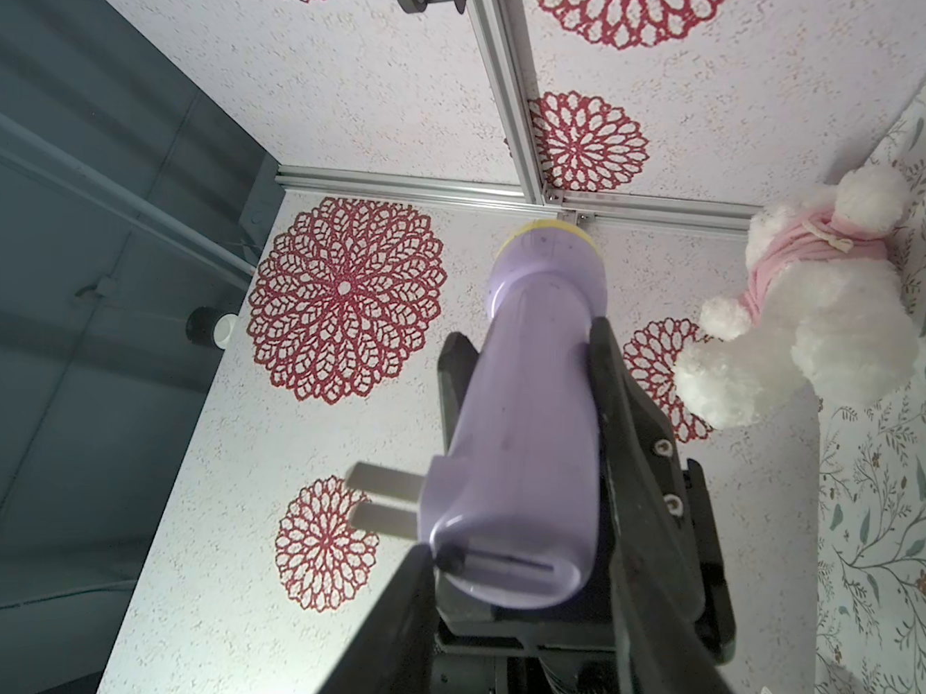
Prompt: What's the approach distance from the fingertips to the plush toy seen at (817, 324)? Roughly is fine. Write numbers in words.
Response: twenty-three centimetres

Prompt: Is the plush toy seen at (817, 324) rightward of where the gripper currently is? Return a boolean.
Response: true

